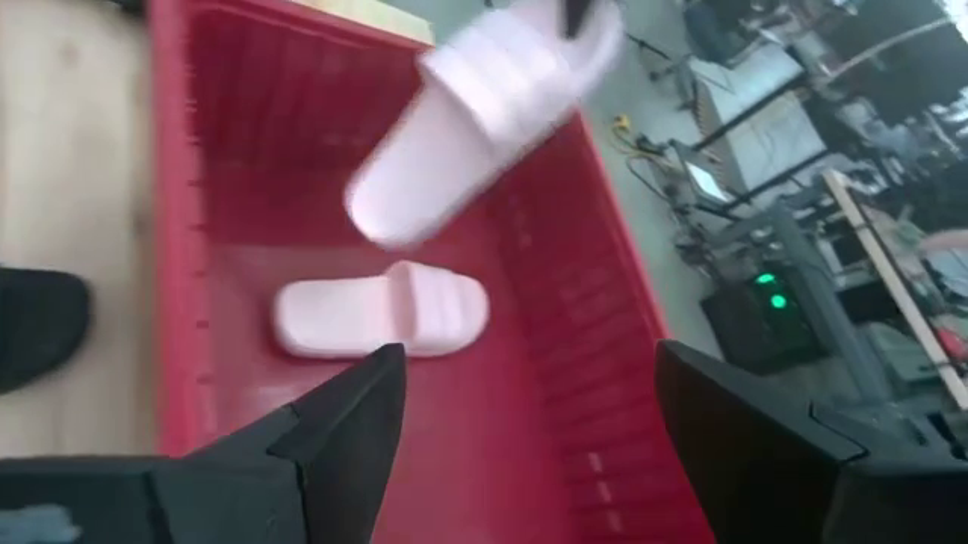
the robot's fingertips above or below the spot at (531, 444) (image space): above
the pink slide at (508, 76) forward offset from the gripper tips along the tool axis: 27.4 cm
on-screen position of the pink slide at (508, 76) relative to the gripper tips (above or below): above
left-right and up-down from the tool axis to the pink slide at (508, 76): right: 0.5 cm; up: 6.5 cm
